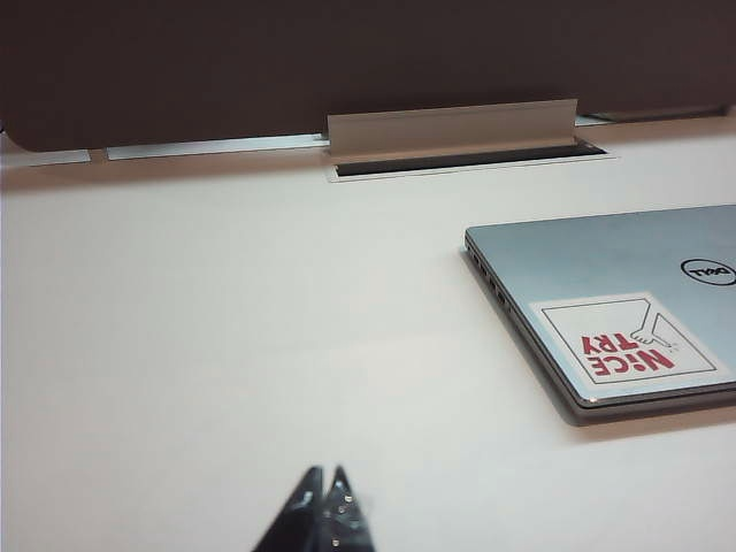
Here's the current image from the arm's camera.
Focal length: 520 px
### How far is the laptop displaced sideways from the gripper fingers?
right: 179 mm

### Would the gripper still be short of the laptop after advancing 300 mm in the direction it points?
nope

